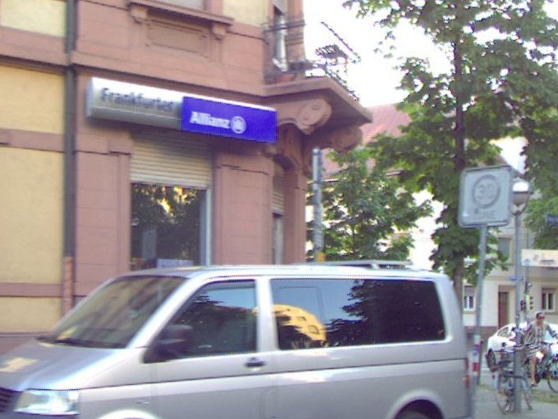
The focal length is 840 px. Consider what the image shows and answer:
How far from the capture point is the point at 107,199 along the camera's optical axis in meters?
11.0

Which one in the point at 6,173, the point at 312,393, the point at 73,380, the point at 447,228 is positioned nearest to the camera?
the point at 73,380

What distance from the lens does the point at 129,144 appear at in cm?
1159

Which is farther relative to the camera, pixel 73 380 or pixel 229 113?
pixel 229 113

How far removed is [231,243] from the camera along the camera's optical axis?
40.2ft

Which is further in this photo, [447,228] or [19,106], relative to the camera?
[447,228]

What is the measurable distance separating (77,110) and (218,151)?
222cm

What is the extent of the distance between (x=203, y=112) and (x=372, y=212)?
34.0 feet

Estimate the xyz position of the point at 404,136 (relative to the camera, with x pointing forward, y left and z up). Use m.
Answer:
(16.29, -2.30, 1.28)

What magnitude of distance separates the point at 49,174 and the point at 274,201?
4398 millimetres

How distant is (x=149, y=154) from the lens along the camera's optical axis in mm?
11764

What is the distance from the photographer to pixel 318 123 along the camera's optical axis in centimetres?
1422

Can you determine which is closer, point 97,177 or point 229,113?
point 97,177

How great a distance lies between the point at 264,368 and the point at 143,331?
1.16m

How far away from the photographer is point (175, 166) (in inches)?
473

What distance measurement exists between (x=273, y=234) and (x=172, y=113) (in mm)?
3382

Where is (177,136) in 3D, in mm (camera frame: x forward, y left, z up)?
(12046, 1482, 998)

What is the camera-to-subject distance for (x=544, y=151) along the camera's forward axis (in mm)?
14955

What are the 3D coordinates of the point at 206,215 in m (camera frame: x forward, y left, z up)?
(12.18, 1.08, -0.09)

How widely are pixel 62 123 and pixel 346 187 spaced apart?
13.0 metres

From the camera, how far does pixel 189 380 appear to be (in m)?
6.37

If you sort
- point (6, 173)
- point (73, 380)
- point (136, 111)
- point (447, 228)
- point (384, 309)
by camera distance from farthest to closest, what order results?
point (447, 228)
point (136, 111)
point (6, 173)
point (384, 309)
point (73, 380)

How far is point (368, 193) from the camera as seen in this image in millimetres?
23140
